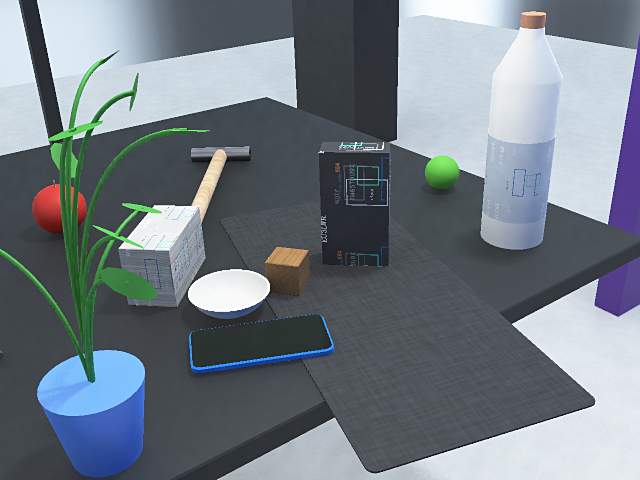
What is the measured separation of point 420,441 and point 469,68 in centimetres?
449.5

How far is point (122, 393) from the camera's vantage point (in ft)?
1.980

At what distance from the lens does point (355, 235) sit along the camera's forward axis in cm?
93.4

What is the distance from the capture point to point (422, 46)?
217.28 inches

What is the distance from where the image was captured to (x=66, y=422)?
0.587 metres

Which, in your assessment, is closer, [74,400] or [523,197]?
[74,400]

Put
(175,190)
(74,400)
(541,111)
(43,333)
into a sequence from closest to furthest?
1. (74,400)
2. (43,333)
3. (541,111)
4. (175,190)

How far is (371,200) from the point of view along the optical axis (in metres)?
0.908

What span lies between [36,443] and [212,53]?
518.2cm

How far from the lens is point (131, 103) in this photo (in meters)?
0.545

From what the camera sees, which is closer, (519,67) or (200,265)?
(519,67)

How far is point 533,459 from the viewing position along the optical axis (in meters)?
1.583

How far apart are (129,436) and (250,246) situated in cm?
43.4

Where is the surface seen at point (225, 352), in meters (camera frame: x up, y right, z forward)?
(-0.123, -0.104, 0.774)

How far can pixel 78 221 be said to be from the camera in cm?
106.6

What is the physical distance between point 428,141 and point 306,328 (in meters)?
2.830

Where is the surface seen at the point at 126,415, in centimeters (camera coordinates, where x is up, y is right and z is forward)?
(-15.1, -16.6, 60.5)

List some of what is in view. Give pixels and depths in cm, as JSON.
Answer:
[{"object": "phone", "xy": [259, 343], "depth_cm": 78.7}, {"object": "box", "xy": [355, 203], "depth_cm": 91.3}]
